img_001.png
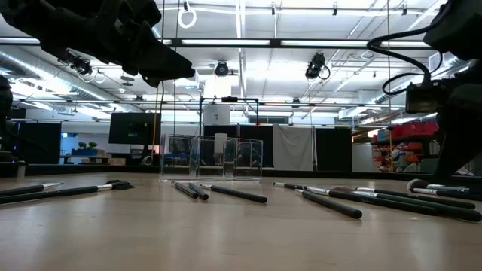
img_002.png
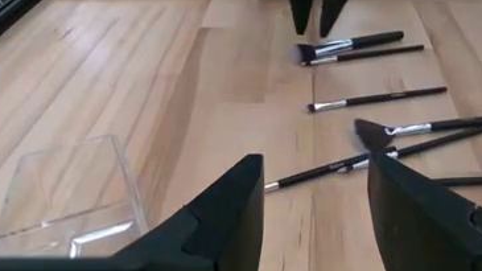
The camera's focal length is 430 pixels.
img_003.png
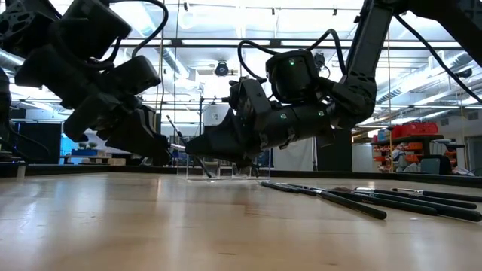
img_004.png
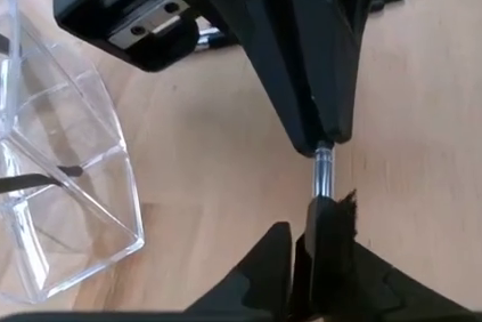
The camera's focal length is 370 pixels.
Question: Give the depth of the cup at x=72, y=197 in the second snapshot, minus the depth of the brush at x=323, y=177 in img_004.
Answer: 21.9 cm.

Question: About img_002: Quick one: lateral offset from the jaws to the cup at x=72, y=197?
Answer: 16.8 cm to the left.

